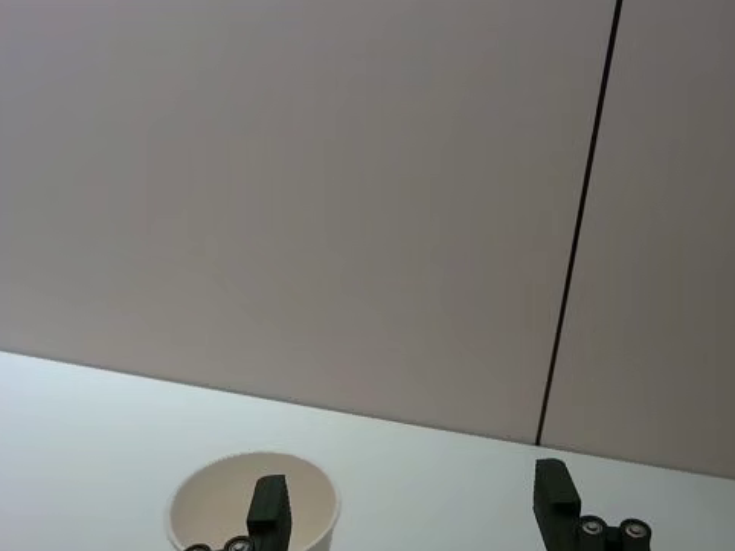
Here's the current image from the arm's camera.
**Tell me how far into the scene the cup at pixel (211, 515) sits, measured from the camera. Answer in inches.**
Around 13.6 inches.

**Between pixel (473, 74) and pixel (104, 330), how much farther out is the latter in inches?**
Around 9.0 inches.

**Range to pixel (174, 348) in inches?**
Around 26.1 inches.

